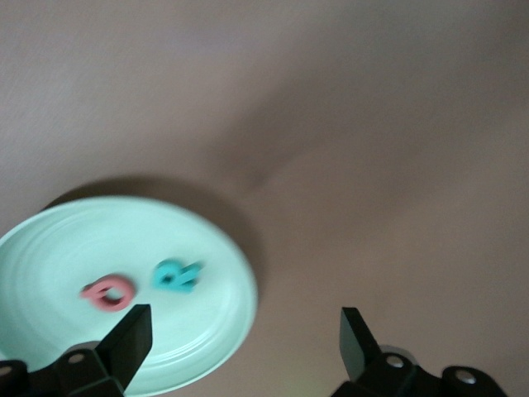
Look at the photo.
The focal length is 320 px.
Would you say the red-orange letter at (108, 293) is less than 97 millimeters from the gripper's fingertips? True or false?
False

